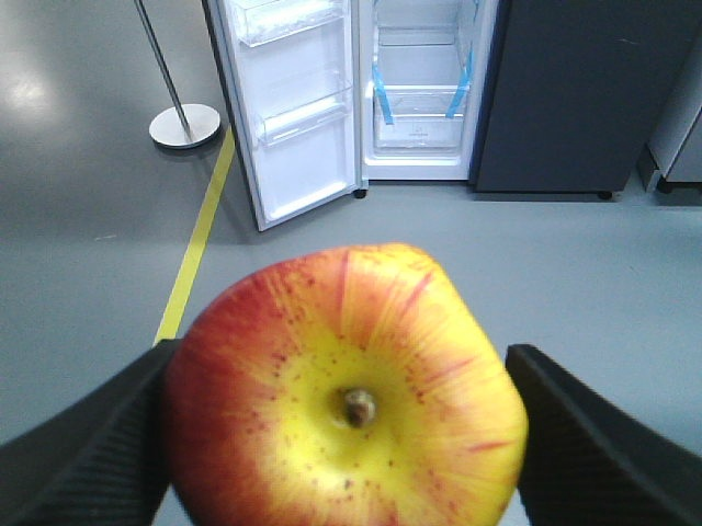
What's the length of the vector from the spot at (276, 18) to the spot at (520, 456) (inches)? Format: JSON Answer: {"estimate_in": 48.9}
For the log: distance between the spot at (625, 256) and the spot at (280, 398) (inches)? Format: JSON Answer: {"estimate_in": 67.6}
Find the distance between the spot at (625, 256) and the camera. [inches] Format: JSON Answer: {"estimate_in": 63.2}
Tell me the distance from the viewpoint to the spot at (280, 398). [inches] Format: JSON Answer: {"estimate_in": 4.0}
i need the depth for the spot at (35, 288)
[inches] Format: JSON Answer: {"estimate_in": 64.1}
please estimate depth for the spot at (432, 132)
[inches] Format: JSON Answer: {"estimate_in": 69.3}
